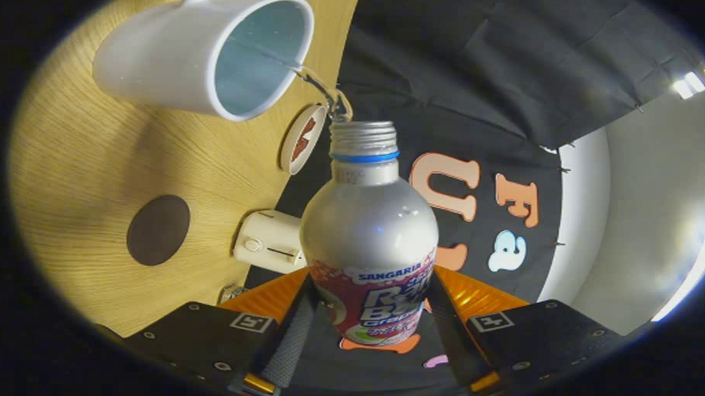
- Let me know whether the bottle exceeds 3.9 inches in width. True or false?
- False
